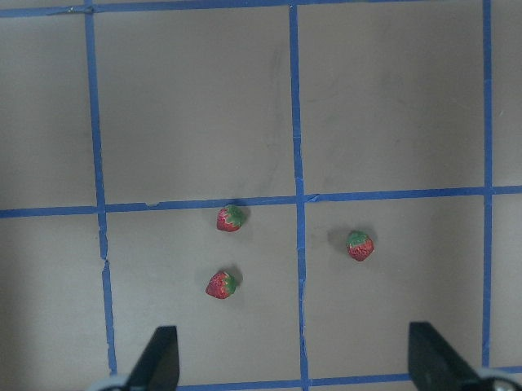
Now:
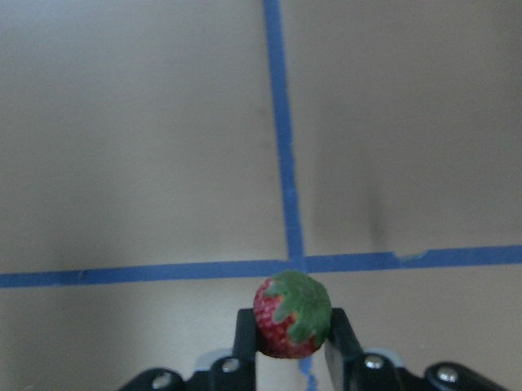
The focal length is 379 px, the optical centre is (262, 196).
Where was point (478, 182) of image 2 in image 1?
[181, 173]
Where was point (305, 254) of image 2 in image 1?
[105, 203]
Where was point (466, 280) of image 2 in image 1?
[176, 215]
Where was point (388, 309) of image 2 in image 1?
[143, 228]
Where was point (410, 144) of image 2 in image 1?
[153, 155]
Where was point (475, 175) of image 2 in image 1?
[180, 170]
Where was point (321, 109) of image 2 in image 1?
[113, 136]
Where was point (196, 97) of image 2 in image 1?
[51, 125]
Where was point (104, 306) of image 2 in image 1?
[2, 229]
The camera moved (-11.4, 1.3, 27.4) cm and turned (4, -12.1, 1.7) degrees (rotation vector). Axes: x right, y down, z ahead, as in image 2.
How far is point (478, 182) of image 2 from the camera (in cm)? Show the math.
Same point in image 1: (181, 173)
Lens distortion: small
Without the rotation = (181, 173) rotated by (-4, 12.1, -1.7) degrees = (262, 201)
Parallax in x = 262 − 478 = -216 px
Pixels from centre = 262 − 262 = 0 px
Depth = (focal length × move right − pixels from centre × move ahead) ÷ parallax = (379 × (-11.4) − 0 × 27.4) ÷ (-216) = (-4320.6 − 0) ÷ (-216) = -4320.6 ÷ (-216) = 20.0 cm
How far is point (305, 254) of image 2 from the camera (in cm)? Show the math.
Same point in image 1: (105, 203)
Lens distortion: small
Without the rotation = (105, 203) rotated by (-4, 12.1, -1.7) degrees = (193, 232)
Parallax in x = 193 − 305 = -112 px
Pixels from centre = 193 − 262 = -69 px
Depth = (focal length × move right − pixels from centre × move ahead) ÷ parallax = (379 × (-11.4) − (-69) × 27.4) ÷ (-112) = (-4320.6 − (-1890.6)) ÷ (-112) = -2430 ÷ (-112) = 21.7 cm
